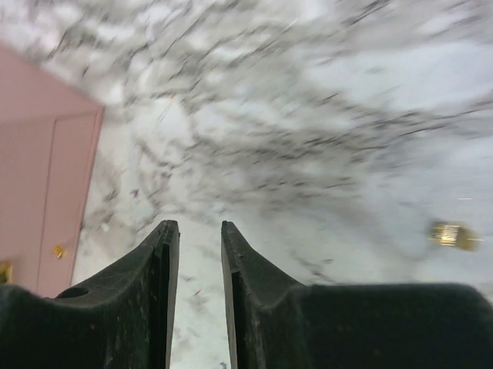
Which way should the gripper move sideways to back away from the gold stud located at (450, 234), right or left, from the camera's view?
Left.
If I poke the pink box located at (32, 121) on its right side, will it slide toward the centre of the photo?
No.
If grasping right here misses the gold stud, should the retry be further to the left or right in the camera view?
Right.
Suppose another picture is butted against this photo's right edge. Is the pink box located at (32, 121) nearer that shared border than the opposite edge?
No.
